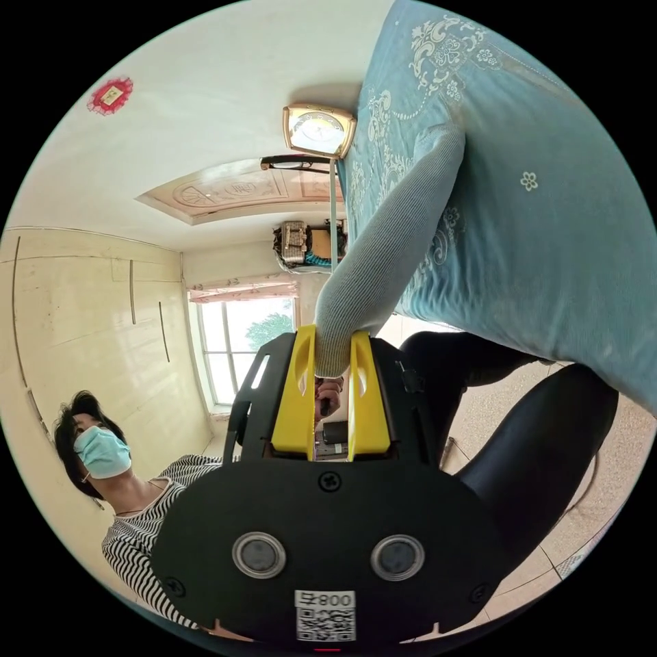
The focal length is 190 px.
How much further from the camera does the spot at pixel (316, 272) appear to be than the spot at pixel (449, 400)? 8.7ft
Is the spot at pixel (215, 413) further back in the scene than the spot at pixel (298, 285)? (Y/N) Y
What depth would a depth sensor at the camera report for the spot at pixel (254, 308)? 12.3ft
